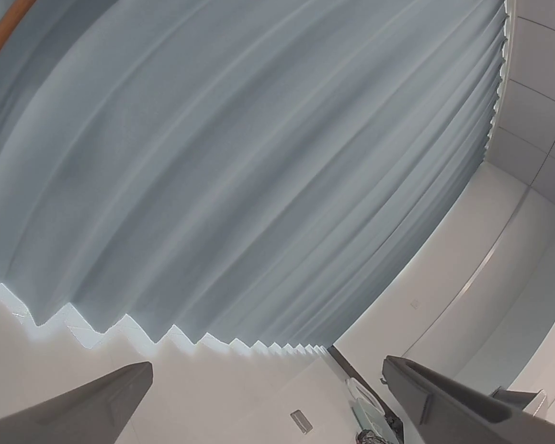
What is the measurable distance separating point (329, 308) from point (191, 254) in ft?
3.986

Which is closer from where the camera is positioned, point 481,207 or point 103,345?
point 103,345

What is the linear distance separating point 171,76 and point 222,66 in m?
0.097

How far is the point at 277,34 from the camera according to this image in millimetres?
429

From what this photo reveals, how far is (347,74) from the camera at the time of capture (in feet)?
2.362

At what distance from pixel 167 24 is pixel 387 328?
8.937ft

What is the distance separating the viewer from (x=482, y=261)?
7.022ft

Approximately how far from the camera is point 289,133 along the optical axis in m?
0.711

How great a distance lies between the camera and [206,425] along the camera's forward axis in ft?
1.923

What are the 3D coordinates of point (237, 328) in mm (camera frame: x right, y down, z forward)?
(-178, 483, 1059)

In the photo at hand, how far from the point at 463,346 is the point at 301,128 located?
8.410ft

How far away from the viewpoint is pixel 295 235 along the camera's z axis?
88.3cm

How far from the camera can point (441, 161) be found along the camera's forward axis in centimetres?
142.6

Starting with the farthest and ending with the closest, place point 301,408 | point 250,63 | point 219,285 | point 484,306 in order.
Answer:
point 484,306 → point 301,408 → point 219,285 → point 250,63

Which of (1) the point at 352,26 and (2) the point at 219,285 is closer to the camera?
(1) the point at 352,26

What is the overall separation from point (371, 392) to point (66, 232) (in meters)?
2.675

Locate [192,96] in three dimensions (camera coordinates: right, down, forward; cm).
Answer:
(-15.0, -22.9, 40.8)

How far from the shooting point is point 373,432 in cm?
115.4

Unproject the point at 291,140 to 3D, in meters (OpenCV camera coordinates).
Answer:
(0.043, -0.237, 0.710)

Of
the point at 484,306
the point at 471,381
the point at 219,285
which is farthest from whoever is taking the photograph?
the point at 484,306

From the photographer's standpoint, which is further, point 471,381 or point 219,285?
point 471,381

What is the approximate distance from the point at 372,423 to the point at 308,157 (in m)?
1.767

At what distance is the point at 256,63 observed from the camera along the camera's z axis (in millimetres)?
529
